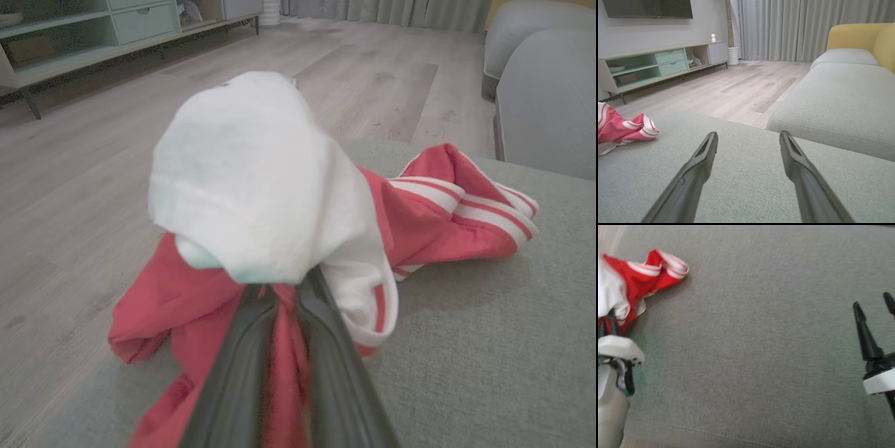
### please estimate depth for the spot at pixel (481, 134)
121 centimetres

### Is the spot at pixel (30, 50) less than 70 centimetres out from the lens?
no

### what's the real distance the spot at pixel (30, 50) to the spot at pixel (101, 95)
33 centimetres

### So how far is the spot at pixel (38, 52) from the spot at pixel (100, 182)?
100 centimetres

### Could you figure out which of the spot at pixel (101, 95) and the spot at pixel (408, 353) is farther away?
the spot at pixel (101, 95)

### Which is at a greater distance from the camera, the spot at pixel (0, 355) or the spot at pixel (38, 52)?
the spot at pixel (38, 52)

### Depth reading at the spot at pixel (100, 182)?
93 centimetres

### Not the pixel distance, the real one: how far is the spot at pixel (0, 355) from the spot at pixel (481, 134)?
157 centimetres

